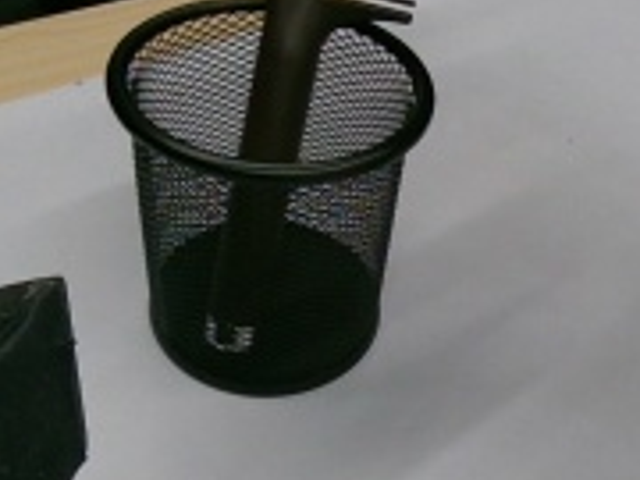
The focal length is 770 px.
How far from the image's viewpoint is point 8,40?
1.466 ft

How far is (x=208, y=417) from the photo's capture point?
25.5cm

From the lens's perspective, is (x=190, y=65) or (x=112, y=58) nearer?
(x=112, y=58)

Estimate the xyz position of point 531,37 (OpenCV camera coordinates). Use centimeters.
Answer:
(12.7, -12.0, 46.1)

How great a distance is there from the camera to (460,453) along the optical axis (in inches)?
9.83

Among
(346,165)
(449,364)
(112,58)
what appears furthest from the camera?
(449,364)

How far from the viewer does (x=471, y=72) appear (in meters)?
0.426

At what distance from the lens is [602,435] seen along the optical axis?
0.258 m

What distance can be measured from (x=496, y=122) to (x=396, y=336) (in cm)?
15.5

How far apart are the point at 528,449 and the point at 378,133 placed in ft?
0.384

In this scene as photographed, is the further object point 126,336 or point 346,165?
point 126,336

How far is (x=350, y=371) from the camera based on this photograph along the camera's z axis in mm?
272

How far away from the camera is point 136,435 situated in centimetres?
24.9

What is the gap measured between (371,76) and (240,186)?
7.2cm

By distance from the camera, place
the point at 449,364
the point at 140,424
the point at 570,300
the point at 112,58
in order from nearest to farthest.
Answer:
the point at 112,58
the point at 140,424
the point at 449,364
the point at 570,300

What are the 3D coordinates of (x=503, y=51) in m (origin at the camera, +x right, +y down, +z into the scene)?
(0.107, -0.108, 0.446)

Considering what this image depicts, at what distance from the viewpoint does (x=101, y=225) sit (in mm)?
318

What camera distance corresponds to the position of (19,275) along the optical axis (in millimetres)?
296

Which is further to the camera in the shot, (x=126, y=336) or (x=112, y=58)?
(x=126, y=336)

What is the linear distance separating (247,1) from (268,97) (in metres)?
0.061

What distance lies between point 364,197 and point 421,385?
0.290 ft

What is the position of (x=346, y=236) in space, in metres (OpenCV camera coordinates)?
(0.008, -0.001, 0.222)

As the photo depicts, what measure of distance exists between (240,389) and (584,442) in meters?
0.120
